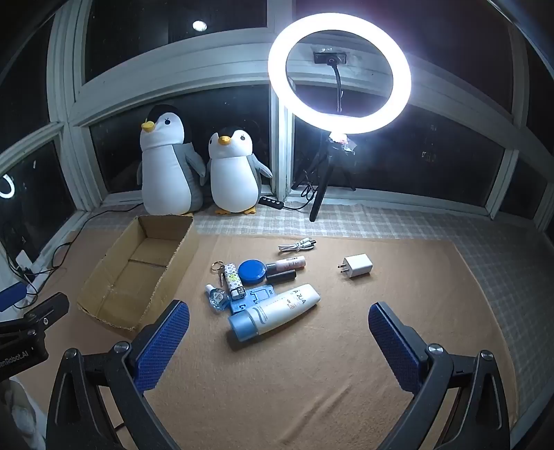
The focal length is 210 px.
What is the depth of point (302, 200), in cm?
58.3
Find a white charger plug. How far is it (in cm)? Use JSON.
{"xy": [357, 266], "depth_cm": 36.8}
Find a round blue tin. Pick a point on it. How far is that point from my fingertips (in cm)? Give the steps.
Where the fingertips would meet: pixel (280, 299), depth ≈ 12.9 cm
Round blue tin: pixel (252, 271), depth ≈ 37.3 cm
Forward = object depth − fingertip depth = 37.3 − 12.9 = 24.4 cm
Right of the fingertips ≈ -4.8 cm
Down from the fingertips ≈ 1.7 cm
Distance = √(forward² + right² + down²) = √(24.4² + (-4.8)² + 1.7²) = 24.9 cm
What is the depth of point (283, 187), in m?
0.56
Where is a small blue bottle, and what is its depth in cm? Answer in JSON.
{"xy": [216, 298], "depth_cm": 32.3}
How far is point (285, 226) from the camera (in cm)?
49.7
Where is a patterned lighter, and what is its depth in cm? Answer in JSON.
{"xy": [233, 279], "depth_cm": 35.5}
